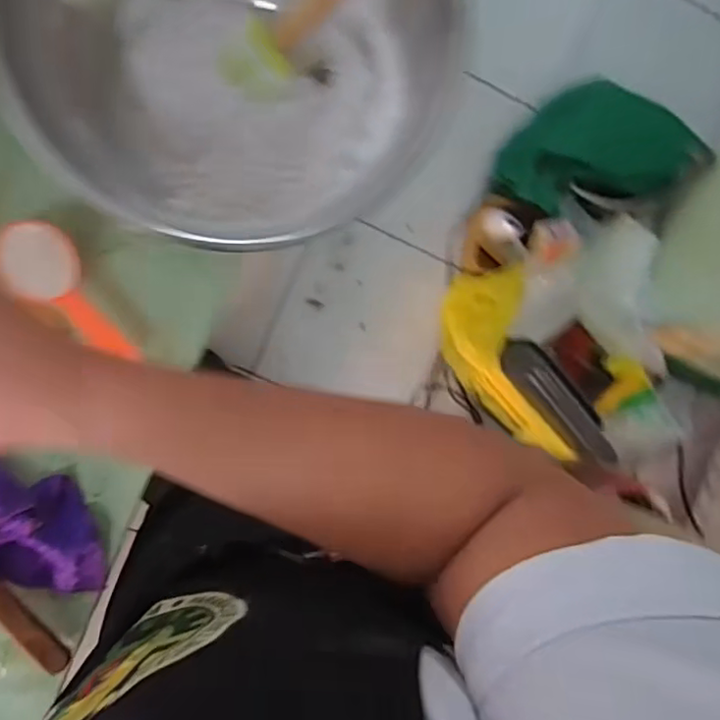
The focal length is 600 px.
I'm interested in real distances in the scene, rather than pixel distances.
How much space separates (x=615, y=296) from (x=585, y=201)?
20.2 centimetres

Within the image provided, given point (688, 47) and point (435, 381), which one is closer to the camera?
point (435, 381)

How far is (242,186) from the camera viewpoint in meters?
0.469

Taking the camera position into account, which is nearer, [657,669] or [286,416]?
[657,669]

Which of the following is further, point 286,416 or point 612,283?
point 612,283

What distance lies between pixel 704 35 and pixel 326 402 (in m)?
1.702

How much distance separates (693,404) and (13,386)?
5.606 ft

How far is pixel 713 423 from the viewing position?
63.09 inches

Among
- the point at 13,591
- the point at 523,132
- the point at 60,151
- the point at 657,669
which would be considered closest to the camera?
the point at 657,669

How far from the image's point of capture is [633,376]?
1.302 m

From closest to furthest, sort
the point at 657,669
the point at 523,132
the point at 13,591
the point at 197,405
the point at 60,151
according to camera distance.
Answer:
the point at 657,669 → the point at 197,405 → the point at 60,151 → the point at 13,591 → the point at 523,132

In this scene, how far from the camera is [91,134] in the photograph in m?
0.385

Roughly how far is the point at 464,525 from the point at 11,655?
0.410 meters

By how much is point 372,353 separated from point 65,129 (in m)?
0.996

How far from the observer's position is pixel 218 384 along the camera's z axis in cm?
26.2

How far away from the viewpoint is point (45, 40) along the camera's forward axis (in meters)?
0.345

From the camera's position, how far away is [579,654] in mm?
203

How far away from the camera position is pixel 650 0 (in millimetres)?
1616

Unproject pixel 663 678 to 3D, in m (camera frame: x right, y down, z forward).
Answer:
(0.082, 0.090, 0.188)

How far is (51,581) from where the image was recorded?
442 millimetres

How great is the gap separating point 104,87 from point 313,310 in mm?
909

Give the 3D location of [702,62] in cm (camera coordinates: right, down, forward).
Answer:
(78.9, -71.0, 159.6)

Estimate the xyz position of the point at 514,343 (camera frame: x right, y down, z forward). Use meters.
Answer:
(0.269, -0.031, 1.177)
